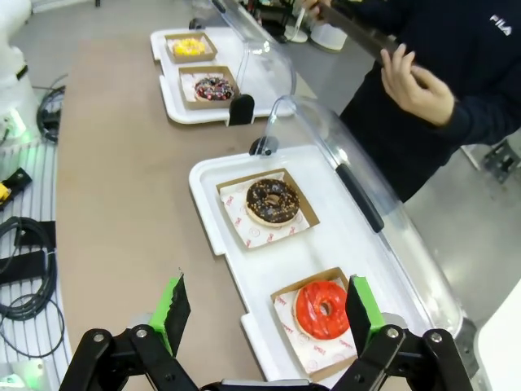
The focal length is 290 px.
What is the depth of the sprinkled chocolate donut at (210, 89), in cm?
65.6
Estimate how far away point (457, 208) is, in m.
2.042
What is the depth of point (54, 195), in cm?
58.9
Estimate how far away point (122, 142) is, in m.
0.539
